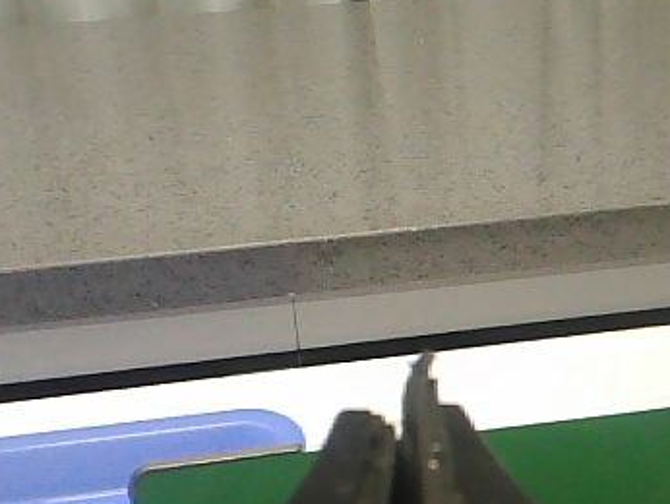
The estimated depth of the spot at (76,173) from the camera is 73.2 cm.
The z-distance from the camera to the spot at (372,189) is 66.7 cm.
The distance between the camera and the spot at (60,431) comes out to 54.7 cm.
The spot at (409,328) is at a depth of 64.5 cm.
